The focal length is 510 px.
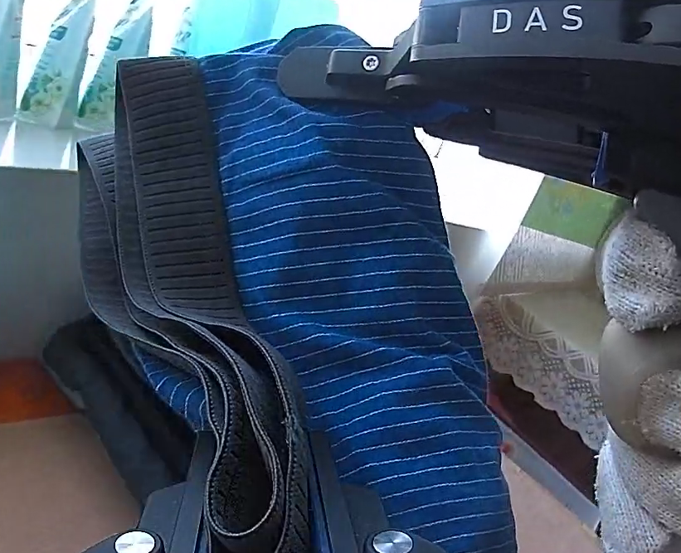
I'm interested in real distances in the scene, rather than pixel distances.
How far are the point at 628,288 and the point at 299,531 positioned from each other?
92 mm

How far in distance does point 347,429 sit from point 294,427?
0.018 metres

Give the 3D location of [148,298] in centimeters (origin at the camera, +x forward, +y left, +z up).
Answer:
(13.6, 5.4, -0.6)

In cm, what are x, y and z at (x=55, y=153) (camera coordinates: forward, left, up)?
(37.0, 23.3, 10.7)

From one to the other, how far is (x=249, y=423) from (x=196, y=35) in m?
0.502

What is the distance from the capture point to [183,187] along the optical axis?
14.7cm

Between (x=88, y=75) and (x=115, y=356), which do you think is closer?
(x=115, y=356)

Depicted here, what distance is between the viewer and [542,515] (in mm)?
505

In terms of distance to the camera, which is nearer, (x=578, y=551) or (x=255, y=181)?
(x=255, y=181)

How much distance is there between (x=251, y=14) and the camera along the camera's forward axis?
483mm

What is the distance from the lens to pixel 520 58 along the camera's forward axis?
0.092m

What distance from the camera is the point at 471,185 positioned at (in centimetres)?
89.0

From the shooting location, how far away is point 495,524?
11.9cm

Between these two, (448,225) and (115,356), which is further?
(448,225)

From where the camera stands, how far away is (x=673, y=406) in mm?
101

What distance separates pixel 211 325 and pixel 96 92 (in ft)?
1.471

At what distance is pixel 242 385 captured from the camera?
0.373 ft

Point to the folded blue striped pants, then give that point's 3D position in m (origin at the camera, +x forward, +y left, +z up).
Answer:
(340, 294), at (0.139, 0.000, -0.005)
